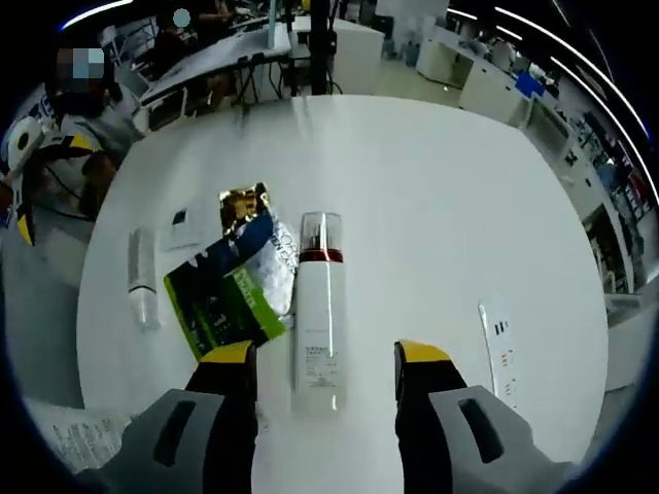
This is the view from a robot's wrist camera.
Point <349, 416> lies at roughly 15.2 centimetres from the camera.
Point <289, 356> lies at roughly 17.6 centimetres from the camera.
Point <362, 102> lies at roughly 37.1 centimetres from the camera.
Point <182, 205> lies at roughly 24.4 centimetres from the camera.
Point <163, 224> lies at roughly 23.0 centimetres from the camera.
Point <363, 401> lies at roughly 15.8 centimetres from the camera.
